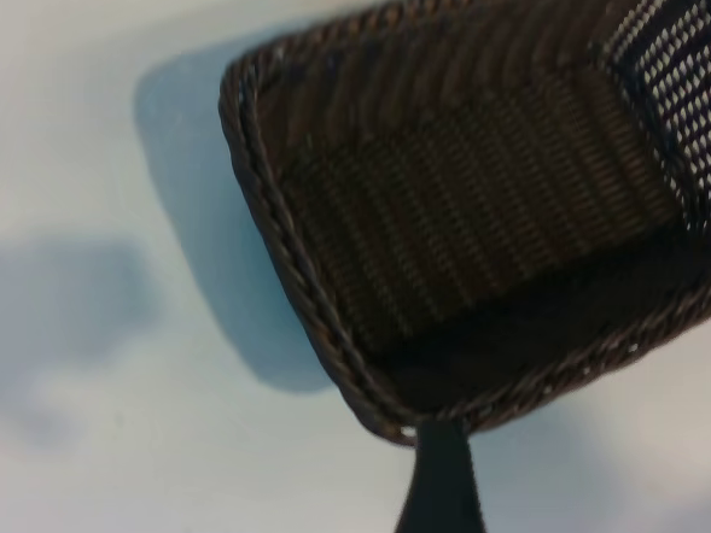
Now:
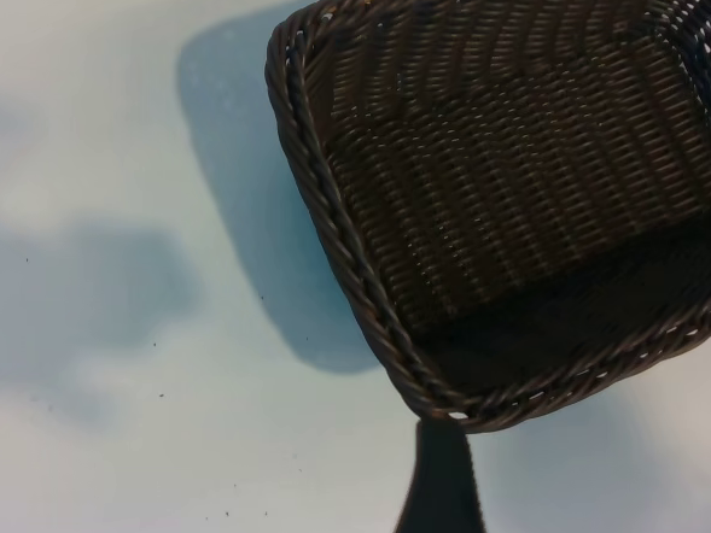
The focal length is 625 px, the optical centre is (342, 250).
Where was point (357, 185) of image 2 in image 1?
[313, 210]
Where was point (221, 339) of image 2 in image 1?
[181, 364]
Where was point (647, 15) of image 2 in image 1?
[590, 46]
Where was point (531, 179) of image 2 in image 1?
[482, 203]
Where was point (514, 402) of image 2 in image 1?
[464, 417]
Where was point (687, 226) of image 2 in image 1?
[631, 245]
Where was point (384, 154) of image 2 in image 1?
[340, 181]
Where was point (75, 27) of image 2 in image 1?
[36, 61]
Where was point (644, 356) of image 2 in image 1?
[586, 371]
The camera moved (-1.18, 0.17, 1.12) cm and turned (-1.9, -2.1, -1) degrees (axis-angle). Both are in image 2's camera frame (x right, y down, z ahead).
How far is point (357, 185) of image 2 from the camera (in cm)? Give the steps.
Match in image 1: (313, 210)
Lens distortion: small
With the camera's turn undone = (313, 210) rotated by (1.9, 2.1, 1) degrees = (337, 189)
Parallax in x = 337 - 357 = -20 px
Pixels from centre = 337 - 342 = -5 px
Depth = (focal length * move right - pixels from centre * move ahead) / parallax = (625 * (-1.18) - (-5) * 1.12) / (-20) = (-737.5 - (-5.6)) / (-20) = -731.9 / (-20) = 36.6 cm
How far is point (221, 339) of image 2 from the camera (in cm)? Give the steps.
Match in image 1: (181, 364)
Lens distortion: small
With the camera's turn undone = (181, 364) rotated by (1.9, 2.1, 1) degrees = (204, 339)
Parallax in x = 204 - 221 = -17 px
Pixels from centre = 204 - 342 = -138 px
Depth = (focal length * move right - pixels from centre * move ahead) / parallax = (625 * (-1.18) - (-138) * 1.12) / (-17) = (-737.5 - (-154.56)) / (-17) = -582.94 / (-17) = 34.3 cm
